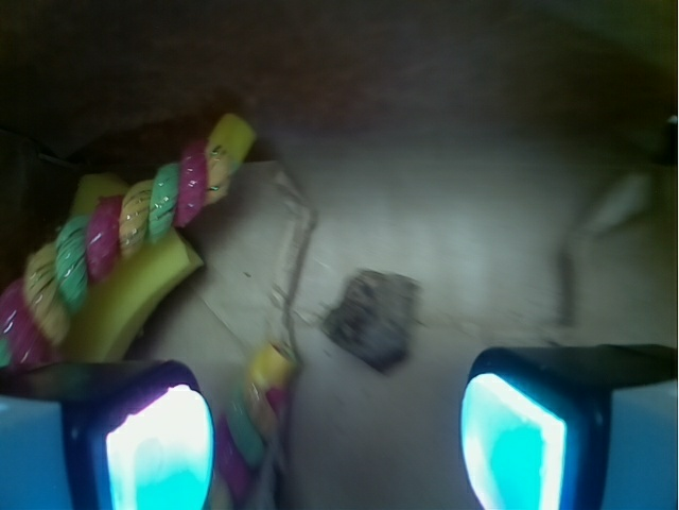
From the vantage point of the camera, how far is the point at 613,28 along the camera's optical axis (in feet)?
0.27

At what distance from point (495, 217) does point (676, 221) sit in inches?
2.89

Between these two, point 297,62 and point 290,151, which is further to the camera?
point 290,151

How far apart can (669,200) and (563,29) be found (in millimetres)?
87

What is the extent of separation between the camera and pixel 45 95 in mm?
96

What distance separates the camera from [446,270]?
12.9cm

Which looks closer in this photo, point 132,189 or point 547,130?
point 132,189

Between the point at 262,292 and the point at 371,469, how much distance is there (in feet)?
0.24

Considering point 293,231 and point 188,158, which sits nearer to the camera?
point 188,158

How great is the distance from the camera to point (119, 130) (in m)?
0.12

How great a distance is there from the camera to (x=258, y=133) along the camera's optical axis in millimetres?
136

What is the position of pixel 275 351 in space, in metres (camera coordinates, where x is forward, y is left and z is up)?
(0.115, 0.016, -0.030)

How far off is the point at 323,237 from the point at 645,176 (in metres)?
0.13

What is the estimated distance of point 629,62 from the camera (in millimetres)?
94

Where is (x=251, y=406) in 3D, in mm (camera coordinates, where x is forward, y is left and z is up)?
(116, 24, -49)

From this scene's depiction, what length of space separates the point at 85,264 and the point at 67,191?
58 millimetres

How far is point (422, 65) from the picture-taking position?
0.367 feet

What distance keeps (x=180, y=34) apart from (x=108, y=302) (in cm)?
7.8

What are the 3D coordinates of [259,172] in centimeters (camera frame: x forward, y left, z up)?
(12.9, 2.3, 3.2)

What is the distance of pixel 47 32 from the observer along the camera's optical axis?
7.8 centimetres

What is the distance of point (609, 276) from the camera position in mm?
122
